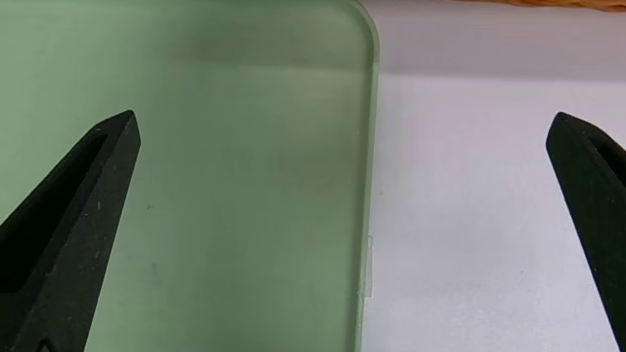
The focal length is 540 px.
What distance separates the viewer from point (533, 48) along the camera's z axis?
0.302 meters

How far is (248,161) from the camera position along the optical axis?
295 mm

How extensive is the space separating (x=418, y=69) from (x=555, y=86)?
7.4 cm

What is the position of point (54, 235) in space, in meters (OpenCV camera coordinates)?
(-0.042, 0.010, 0.087)

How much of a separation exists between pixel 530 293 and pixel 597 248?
0.592 feet

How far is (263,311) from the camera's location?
0.910 ft

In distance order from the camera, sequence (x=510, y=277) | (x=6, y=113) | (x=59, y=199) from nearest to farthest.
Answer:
(x=59, y=199)
(x=510, y=277)
(x=6, y=113)

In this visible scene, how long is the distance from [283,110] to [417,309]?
0.416ft

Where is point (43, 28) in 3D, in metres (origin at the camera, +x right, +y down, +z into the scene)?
(-0.164, -0.090, 0.319)

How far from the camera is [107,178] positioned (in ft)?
0.345

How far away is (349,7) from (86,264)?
0.247 meters

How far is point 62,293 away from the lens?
84 mm

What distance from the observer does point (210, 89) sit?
0.305 metres

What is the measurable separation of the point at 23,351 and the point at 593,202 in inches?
4.06

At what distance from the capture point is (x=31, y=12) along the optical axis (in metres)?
0.322

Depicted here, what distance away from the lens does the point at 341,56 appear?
30.5 centimetres

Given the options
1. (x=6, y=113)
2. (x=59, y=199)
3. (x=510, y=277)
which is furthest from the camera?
(x=6, y=113)

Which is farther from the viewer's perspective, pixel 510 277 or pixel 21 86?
pixel 21 86

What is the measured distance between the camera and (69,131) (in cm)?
30.4

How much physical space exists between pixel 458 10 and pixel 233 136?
0.147 m

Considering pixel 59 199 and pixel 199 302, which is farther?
pixel 199 302

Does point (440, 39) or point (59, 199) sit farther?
point (440, 39)

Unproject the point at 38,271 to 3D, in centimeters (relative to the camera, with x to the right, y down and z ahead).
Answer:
(-4.1, 1.4, 8.0)
